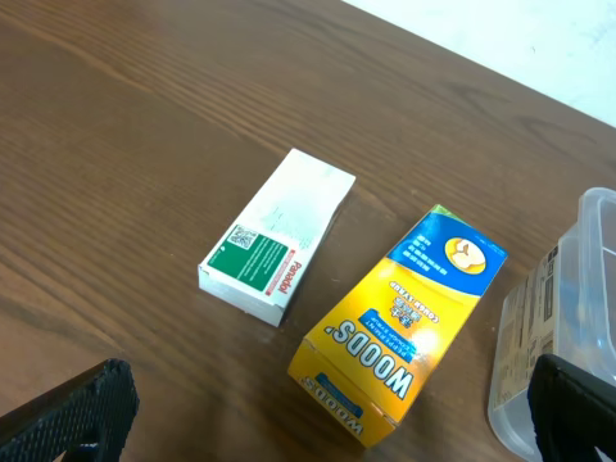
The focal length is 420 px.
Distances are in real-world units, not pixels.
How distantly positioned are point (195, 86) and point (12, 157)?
0.152 meters

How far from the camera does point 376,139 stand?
37.6 centimetres

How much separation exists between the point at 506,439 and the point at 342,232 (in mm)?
159

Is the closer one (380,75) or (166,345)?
(166,345)

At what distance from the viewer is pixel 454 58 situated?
52.6cm

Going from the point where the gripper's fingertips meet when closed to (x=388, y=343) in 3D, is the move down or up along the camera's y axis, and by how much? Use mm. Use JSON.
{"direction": "down", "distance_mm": 20}

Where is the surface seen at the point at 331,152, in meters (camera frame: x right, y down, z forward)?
(0.020, -0.066, 0.349)

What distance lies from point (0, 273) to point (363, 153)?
0.265 metres

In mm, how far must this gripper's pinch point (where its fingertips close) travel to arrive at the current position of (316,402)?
134

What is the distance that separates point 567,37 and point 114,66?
49.2cm

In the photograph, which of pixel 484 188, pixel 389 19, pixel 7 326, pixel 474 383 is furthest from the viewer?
pixel 389 19

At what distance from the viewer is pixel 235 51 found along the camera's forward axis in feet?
1.356

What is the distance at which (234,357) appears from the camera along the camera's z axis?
22.2 centimetres

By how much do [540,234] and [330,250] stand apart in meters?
0.193

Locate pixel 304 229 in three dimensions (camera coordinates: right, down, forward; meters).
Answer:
(-0.002, -0.001, 0.253)

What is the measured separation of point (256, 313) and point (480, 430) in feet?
0.463

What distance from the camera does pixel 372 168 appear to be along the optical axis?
348mm

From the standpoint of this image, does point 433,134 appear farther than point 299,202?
Yes

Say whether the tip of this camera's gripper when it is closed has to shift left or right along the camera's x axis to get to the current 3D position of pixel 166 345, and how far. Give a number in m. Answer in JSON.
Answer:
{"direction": "left", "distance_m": 0.076}

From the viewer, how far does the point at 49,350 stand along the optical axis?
0.670 ft

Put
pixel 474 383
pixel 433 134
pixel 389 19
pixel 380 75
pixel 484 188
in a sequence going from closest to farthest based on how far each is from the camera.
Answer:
pixel 474 383, pixel 484 188, pixel 433 134, pixel 380 75, pixel 389 19

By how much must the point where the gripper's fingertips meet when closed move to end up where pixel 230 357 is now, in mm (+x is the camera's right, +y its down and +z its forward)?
(-44, 33, 127)

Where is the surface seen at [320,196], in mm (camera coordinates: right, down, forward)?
(8, -22, 274)

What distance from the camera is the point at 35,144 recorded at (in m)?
0.282

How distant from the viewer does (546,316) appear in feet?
0.665

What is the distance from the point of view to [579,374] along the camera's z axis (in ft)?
0.259

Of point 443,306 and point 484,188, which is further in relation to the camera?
point 484,188
